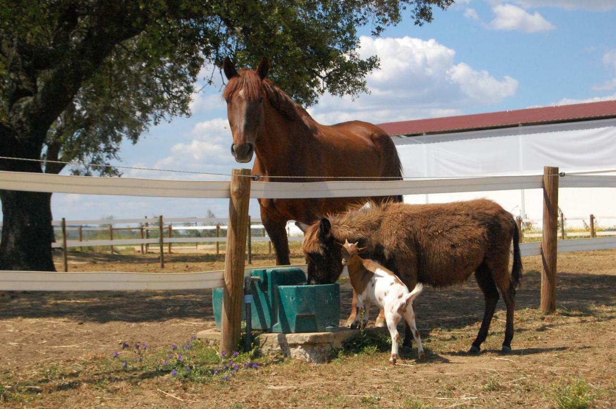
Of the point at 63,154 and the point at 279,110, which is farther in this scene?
the point at 63,154

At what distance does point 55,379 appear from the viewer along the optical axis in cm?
441

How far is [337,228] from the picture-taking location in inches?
214

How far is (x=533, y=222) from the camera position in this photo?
2411cm

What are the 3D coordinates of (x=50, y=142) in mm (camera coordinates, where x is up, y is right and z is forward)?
(2018, -8442, 19781)

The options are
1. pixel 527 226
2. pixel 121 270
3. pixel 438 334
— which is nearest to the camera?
pixel 438 334

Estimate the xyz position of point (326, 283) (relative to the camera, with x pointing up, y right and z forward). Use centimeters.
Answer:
(-71, 16, 538)

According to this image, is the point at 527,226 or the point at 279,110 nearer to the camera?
the point at 279,110

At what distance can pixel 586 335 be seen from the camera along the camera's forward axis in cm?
604

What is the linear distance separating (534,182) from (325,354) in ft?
12.3

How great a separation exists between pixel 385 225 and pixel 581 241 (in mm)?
3691

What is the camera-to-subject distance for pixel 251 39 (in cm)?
912

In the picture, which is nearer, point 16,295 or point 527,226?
point 16,295

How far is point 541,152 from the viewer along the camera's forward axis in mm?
28984

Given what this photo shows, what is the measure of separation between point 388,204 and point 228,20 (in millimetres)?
4837

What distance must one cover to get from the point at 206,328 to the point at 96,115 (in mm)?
14330

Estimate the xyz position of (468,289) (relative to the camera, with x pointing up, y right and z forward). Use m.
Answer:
(-1.39, 2.63, 9.92)

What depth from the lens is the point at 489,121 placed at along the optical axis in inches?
1232

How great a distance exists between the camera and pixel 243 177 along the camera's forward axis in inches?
198

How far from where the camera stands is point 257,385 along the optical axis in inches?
171

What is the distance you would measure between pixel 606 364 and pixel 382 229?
7.00 ft

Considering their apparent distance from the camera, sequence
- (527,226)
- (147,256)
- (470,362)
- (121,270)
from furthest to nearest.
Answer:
1. (527,226)
2. (147,256)
3. (121,270)
4. (470,362)

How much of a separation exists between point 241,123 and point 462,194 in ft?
78.8
